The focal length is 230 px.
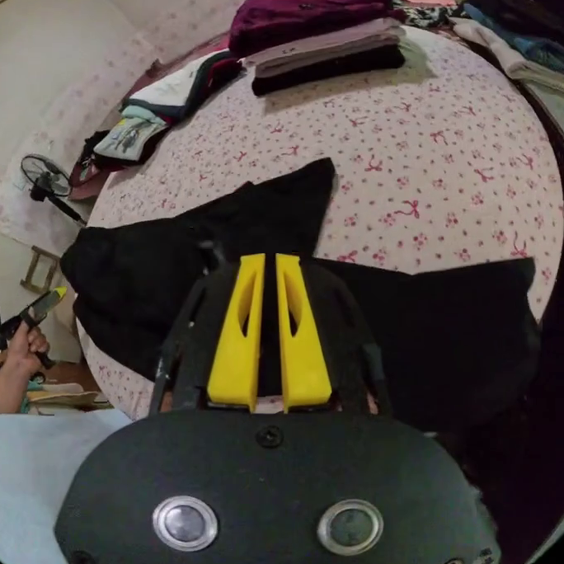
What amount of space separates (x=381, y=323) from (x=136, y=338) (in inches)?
13.88

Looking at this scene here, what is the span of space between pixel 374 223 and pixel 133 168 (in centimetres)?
72.5

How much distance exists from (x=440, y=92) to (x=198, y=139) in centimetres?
52.1

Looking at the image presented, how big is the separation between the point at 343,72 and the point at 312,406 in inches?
21.46

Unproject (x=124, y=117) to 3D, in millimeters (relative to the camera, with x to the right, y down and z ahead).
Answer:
(-521, -537, 531)

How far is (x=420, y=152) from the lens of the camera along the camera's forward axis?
0.798 ft

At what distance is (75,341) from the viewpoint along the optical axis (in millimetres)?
1326

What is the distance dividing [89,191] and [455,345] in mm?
1836

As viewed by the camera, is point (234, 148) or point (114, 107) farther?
point (114, 107)

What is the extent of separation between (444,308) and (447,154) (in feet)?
0.66

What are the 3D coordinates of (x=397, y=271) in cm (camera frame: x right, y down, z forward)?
(11.9, -0.9, 22.1)

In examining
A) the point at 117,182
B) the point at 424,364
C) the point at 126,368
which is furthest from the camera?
the point at 117,182

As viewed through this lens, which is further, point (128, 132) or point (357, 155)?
point (128, 132)

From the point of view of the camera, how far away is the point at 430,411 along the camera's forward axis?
6.63 inches

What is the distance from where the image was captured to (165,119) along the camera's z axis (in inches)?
20.68

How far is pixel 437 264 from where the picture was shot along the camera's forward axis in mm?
207

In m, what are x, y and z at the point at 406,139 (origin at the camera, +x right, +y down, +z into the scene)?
(0.177, -0.191, 0.256)

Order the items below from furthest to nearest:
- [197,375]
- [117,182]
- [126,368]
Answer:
1. [117,182]
2. [126,368]
3. [197,375]

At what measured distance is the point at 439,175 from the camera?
0.744 ft

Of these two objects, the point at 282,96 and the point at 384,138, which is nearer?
the point at 384,138

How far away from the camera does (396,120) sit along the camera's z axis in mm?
271

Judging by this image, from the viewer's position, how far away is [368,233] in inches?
9.66

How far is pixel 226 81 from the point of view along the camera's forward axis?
20.68 inches
